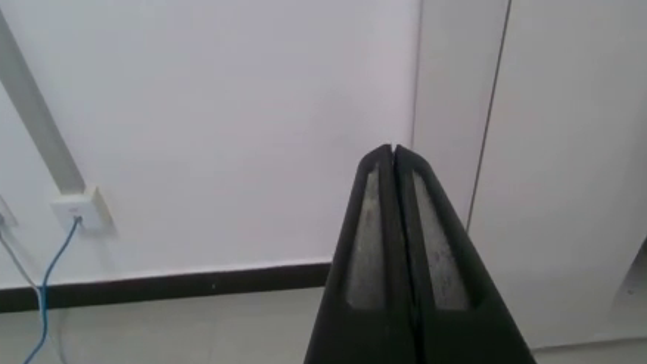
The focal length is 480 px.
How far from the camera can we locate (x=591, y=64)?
0.424 m

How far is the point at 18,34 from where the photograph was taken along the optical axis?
66.5 centimetres

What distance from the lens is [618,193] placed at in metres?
0.538

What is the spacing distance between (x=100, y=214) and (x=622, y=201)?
2.580 feet

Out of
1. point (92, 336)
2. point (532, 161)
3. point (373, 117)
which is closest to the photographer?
point (532, 161)

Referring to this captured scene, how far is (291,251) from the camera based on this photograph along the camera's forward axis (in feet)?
3.148

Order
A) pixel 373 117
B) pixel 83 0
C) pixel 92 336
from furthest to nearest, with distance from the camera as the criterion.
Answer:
pixel 92 336 → pixel 373 117 → pixel 83 0

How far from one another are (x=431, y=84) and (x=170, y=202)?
49.4cm

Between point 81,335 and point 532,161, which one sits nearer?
point 532,161

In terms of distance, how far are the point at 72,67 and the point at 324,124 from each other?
1.199 ft

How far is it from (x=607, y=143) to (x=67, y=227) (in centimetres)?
83.2

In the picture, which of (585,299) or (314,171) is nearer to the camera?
(585,299)

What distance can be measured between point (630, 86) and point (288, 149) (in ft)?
1.651

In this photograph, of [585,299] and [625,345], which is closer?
[585,299]

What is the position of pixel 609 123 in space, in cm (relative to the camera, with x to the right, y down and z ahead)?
(28.6, -5.9, 46.9)

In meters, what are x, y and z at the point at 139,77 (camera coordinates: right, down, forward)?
(-0.261, -0.149, 0.712)

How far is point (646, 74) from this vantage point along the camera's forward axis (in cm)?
43.6

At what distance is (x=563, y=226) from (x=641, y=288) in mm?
402

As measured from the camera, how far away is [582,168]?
0.504 meters

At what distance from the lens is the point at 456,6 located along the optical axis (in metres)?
0.501

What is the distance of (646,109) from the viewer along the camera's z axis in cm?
46.3

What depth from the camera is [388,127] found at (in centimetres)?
79.0

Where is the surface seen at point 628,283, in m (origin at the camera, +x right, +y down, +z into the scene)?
(0.540, 0.180, 0.827)
